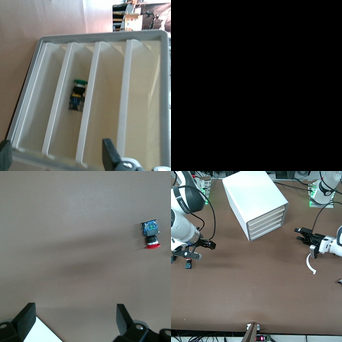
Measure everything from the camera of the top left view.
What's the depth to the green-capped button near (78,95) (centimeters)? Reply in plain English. The camera is separated from the green-capped button near (78,95) by 42.1 centimeters.
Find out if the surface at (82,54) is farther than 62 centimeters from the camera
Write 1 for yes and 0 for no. 0
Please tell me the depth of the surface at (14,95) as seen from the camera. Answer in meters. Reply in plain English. From the viewpoint of this photo, the surface at (14,95) is 0.352 meters away.
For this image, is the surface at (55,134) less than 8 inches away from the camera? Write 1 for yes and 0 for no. 0
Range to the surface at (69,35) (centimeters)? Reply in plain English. The z-distance from the camera to the surface at (69,35) is 39.4 centimeters.
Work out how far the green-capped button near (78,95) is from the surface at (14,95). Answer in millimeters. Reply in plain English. The green-capped button near (78,95) and the surface at (14,95) are 148 millimeters apart.
